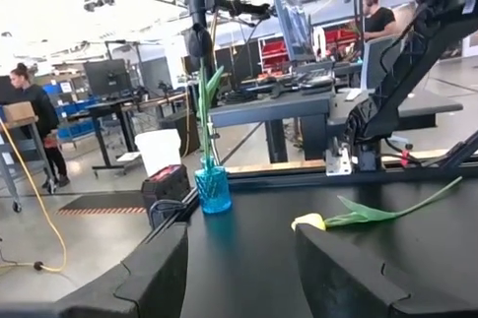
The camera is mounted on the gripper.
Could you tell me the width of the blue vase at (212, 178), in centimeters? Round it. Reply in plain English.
The span of the blue vase at (212, 178) from edge to edge is 6 centimeters.
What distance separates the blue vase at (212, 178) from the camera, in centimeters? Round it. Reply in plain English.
The blue vase at (212, 178) sits 63 centimeters from the camera.
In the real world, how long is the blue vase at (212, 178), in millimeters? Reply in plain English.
Measured along its longest side, the blue vase at (212, 178) is about 105 millimeters.
